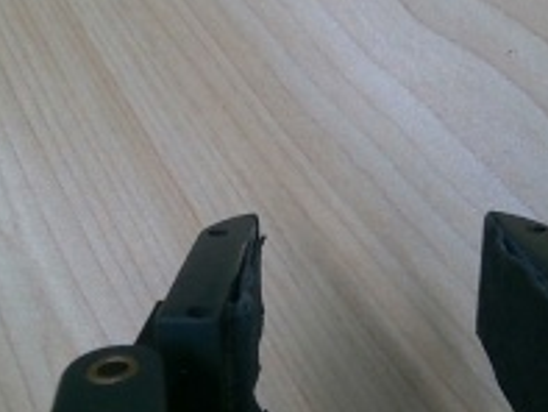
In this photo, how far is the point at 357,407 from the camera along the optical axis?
11.7 centimetres

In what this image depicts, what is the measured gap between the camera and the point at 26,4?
0.163 m

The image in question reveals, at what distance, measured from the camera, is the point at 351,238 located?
12.9 cm

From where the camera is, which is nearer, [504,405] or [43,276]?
[504,405]

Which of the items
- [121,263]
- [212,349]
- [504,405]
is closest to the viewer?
[212,349]

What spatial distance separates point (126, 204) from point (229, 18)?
0.053 meters

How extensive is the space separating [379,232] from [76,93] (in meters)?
0.081

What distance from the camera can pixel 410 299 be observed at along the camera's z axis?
0.404ft

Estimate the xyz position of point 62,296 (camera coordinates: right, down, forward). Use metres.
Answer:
(-0.045, 0.020, 0.134)

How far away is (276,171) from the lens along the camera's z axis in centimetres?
13.7

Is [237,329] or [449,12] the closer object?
[237,329]

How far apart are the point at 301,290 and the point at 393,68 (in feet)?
0.187

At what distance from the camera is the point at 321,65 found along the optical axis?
0.475 ft

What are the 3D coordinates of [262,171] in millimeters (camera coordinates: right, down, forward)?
(-2, -8, 138)

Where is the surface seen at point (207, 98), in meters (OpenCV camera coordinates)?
(-0.015, -0.025, 0.146)

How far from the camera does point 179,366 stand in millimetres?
70

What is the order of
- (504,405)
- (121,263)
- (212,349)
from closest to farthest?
1. (212,349)
2. (504,405)
3. (121,263)

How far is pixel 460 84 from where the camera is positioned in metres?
0.138

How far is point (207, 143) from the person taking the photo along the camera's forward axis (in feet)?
0.465

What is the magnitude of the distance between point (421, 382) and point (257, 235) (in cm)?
4.8

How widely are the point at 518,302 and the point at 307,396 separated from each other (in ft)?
0.179

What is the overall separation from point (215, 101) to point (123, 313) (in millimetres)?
53

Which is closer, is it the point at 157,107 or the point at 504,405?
the point at 504,405
